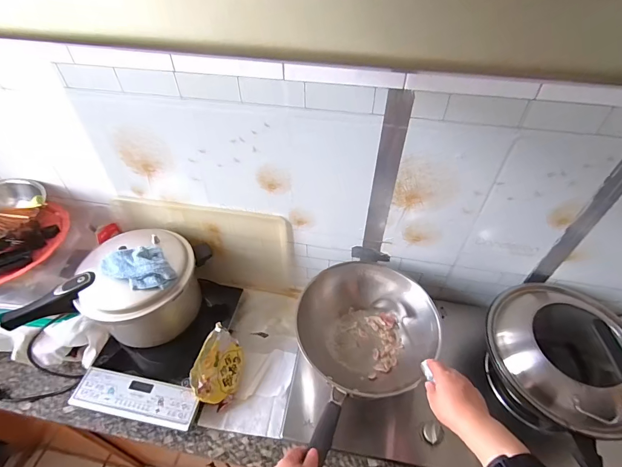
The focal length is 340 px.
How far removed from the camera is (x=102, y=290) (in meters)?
0.718

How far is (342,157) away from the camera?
656 millimetres

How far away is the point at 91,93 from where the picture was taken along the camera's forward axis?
0.643m

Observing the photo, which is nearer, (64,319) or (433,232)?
(433,232)

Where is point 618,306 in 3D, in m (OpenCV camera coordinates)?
(0.674, 0.160, 0.748)

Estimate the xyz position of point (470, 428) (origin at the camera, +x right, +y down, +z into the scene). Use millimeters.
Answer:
(213, 261, 458)

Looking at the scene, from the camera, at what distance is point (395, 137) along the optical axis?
60.0 centimetres

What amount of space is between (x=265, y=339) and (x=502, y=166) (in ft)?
2.178

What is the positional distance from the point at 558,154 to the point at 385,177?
0.281 metres

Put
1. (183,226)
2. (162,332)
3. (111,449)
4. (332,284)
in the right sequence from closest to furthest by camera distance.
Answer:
(332,284) < (162,332) < (183,226) < (111,449)

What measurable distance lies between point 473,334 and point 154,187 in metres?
0.845

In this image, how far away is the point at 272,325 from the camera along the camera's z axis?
90.4 cm

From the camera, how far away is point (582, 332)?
672 mm

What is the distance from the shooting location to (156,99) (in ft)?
2.076

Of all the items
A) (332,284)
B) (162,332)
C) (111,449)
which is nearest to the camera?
(332,284)

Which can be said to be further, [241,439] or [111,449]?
[111,449]

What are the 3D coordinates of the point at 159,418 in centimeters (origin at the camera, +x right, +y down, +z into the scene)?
(-31.8, 38.9, 71.8)

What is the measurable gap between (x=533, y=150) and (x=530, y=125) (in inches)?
2.07

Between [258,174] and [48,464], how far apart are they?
133.3 cm

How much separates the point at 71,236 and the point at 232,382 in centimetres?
52.3

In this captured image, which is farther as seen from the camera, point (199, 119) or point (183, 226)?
point (183, 226)

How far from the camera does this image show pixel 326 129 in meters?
0.621

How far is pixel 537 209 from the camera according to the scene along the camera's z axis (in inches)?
25.28
